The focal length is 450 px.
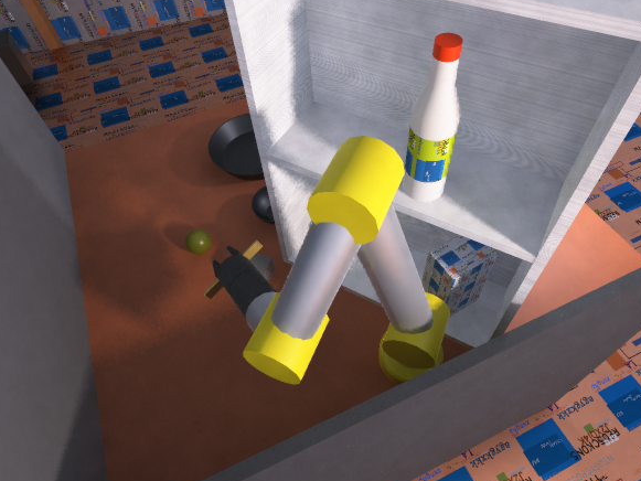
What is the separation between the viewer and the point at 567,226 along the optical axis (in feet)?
1.710

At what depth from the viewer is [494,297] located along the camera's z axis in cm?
89.9

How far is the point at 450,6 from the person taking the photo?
1.827 feet

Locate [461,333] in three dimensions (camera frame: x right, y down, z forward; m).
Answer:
(0.268, 0.177, 0.858)

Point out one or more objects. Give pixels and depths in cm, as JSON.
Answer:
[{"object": "box", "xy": [458, 271], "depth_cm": 75.0}, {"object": "ball", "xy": [198, 242], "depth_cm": 98.1}, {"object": "bottle", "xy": [434, 124], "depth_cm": 54.0}]

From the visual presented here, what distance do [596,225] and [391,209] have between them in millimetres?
700

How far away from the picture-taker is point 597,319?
2.376ft

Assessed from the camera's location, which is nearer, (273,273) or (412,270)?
(412,270)

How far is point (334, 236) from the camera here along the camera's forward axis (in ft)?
1.747

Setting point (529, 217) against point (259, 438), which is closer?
point (529, 217)

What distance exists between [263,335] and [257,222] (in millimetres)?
499

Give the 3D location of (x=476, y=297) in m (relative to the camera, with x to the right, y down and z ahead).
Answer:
(0.302, 0.111, 0.878)

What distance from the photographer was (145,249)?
103.9 cm

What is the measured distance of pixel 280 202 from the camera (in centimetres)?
84.4

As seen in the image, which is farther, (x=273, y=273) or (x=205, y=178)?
(x=205, y=178)

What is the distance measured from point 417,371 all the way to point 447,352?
0.289 feet

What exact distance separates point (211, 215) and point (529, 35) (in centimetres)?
77.6

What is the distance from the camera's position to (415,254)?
0.970m
